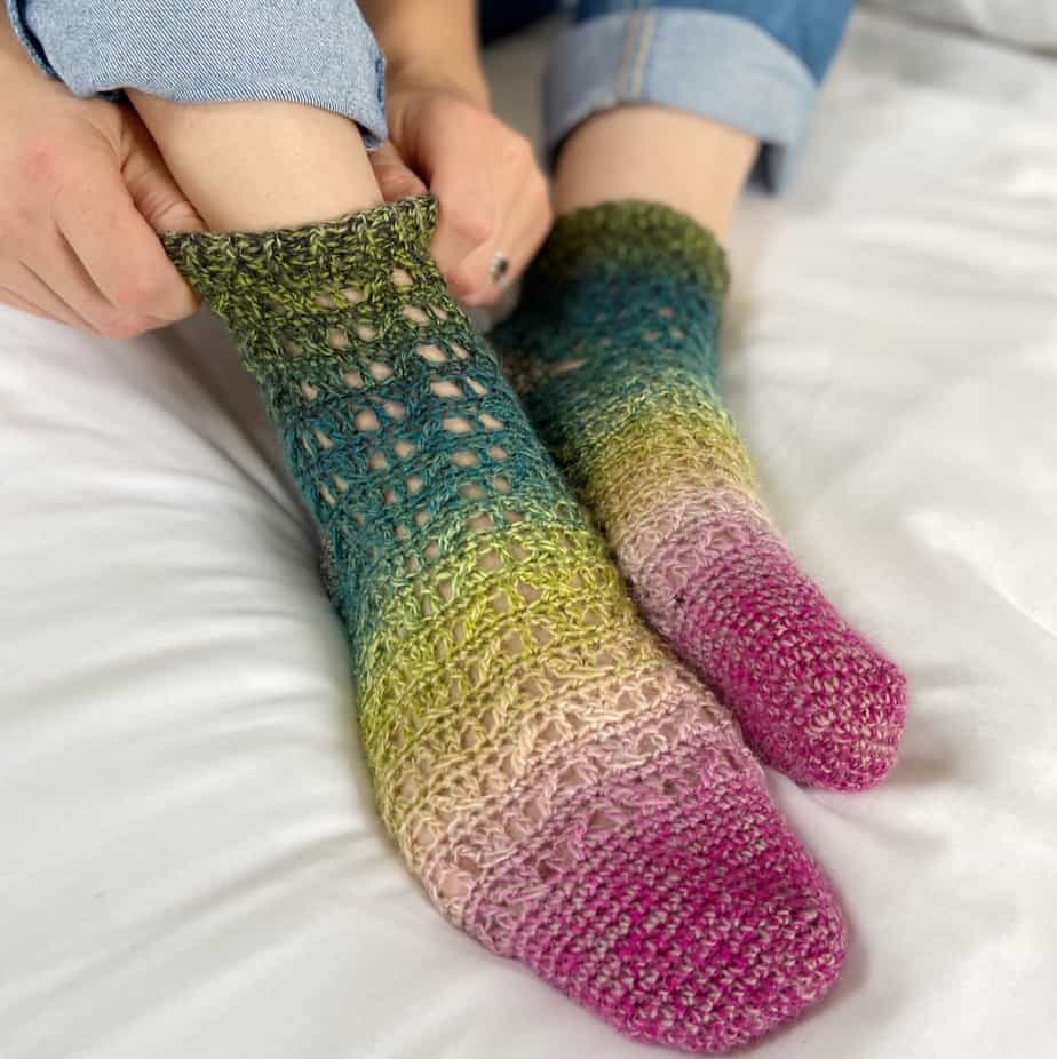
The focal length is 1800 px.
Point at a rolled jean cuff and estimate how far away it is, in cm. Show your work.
Location: (683, 78)
Endpoints: (550, 55), (813, 98)
Size in pixels = sqrt((813 - 550)^2 + (98 - 55)^2) = 266 px
Physical size: about 11.4 cm
Depth = focal length * physical size / size in pixels = 1800 * 11.4 / 266 = 77.1 cm
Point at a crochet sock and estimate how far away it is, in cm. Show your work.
Location: (515, 657)
Endpoints: (269, 233), (732, 1040)
Size in pixels = sqrt((732 - 269)^2 + (1040 - 233)^2) = 930 px
Physical size: about 28.5 cm
Depth = focal length * physical size / size in pixels = 1800 * 28.5 / 930 = 55.2 cm
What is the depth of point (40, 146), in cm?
57.7
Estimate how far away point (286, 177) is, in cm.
58.9
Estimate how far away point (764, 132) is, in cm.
77.5
